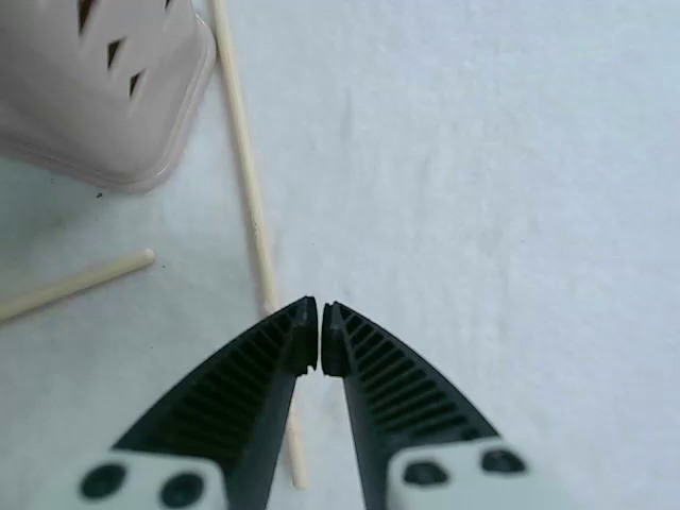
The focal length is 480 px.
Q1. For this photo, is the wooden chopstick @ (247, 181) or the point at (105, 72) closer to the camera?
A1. The point at (105, 72)

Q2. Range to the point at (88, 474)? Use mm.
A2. 73 mm

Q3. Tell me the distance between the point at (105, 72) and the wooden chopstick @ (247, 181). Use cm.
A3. 6.7 cm

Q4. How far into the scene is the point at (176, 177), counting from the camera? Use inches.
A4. 7.0 in

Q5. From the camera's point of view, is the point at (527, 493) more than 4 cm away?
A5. Yes

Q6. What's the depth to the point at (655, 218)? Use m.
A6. 0.199 m

